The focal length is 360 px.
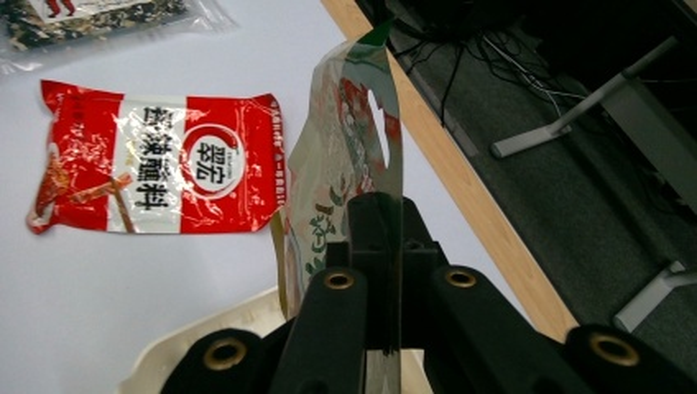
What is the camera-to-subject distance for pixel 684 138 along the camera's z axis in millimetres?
1257

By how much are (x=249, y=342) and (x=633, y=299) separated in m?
1.719

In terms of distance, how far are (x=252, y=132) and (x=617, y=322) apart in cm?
149.5

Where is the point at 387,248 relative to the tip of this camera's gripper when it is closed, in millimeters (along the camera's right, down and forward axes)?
(0, 5, -33)

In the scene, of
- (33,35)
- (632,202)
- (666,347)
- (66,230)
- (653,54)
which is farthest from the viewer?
(632,202)

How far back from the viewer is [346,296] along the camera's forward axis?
2.59 inches

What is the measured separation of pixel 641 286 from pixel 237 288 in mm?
1694

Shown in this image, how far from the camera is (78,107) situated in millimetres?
327

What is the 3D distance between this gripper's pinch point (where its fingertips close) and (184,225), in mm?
272

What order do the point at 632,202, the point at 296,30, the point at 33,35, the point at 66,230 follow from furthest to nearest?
the point at 632,202, the point at 296,30, the point at 33,35, the point at 66,230

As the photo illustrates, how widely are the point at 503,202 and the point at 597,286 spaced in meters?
0.470

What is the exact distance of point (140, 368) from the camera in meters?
0.239

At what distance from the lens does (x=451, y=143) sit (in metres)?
0.510

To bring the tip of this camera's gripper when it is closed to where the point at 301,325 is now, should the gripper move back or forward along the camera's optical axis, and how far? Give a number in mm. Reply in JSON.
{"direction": "back", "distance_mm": 54}

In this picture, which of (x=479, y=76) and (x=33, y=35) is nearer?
(x=33, y=35)

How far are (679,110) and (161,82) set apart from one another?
1.849 meters

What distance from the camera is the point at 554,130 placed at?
5.122 ft

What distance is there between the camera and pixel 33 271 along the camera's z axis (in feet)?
0.929

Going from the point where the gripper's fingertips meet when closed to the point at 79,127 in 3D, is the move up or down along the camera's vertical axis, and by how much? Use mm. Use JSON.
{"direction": "up", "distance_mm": 70}

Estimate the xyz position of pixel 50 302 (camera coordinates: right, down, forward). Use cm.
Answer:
(-23.4, 8.3, 27.8)

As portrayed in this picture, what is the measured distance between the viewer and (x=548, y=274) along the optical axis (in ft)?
4.276

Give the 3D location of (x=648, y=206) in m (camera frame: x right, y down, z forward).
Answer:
(1.389, 0.041, 1.640)

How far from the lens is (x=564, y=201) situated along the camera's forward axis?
4.873 feet

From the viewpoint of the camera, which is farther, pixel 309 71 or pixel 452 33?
pixel 452 33

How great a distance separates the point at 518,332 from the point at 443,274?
19 millimetres

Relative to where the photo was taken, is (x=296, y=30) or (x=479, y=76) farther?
(x=479, y=76)

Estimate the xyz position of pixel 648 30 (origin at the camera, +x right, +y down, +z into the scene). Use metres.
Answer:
(1.272, -0.708, 1.505)
